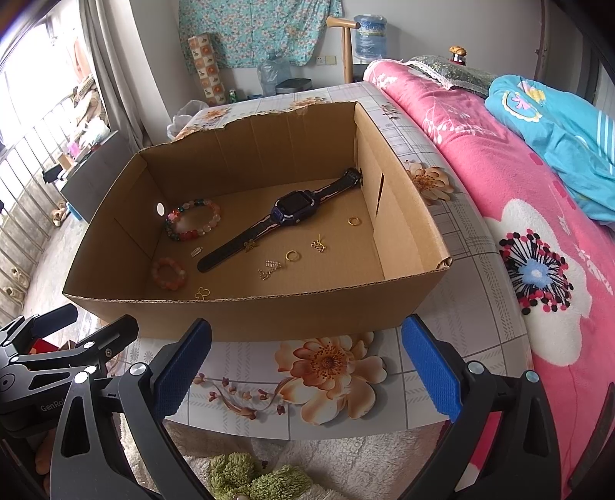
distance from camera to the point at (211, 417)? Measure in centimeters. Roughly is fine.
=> 17cm
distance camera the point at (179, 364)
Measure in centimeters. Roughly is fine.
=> 7cm
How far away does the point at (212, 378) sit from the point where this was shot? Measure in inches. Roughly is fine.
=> 8in
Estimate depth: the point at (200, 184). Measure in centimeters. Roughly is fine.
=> 31cm
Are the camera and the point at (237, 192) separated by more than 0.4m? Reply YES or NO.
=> NO
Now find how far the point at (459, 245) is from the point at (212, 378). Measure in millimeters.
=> 287mm
